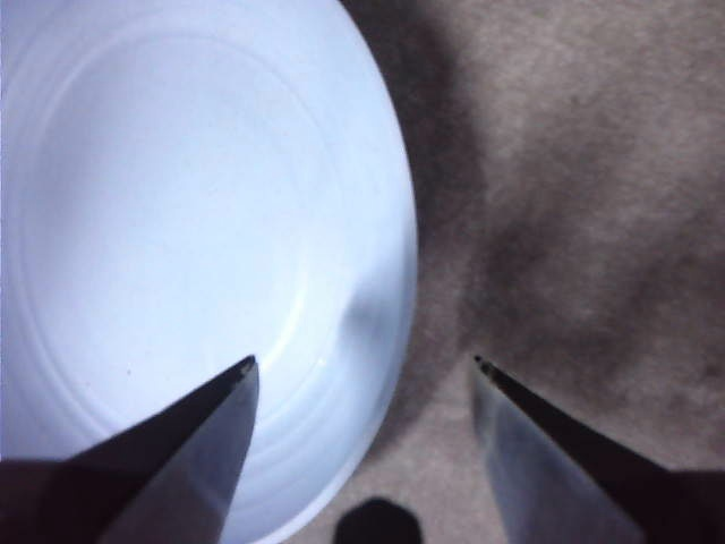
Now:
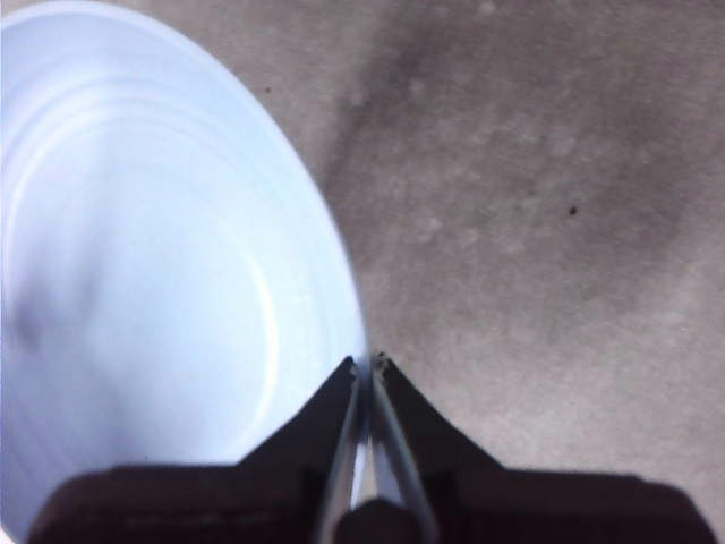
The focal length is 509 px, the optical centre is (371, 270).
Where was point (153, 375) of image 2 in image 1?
out of view
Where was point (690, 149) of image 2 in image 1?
out of view
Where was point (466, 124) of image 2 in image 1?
[572, 191]
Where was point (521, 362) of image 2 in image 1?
out of view
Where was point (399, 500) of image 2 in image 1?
on the gripper
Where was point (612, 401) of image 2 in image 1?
out of view
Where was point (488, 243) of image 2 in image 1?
hidden
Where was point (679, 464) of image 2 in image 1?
out of view
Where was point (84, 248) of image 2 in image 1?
out of view
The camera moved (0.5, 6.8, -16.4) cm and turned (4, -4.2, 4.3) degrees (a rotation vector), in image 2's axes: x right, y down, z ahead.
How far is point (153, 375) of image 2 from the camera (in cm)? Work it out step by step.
In image 1: out of view, so can't triangulate
Estimated depth ≈ 18.4 cm
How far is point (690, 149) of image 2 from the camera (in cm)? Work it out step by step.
In image 1: out of view, so can't triangulate
Estimated depth ≈ 24.3 cm
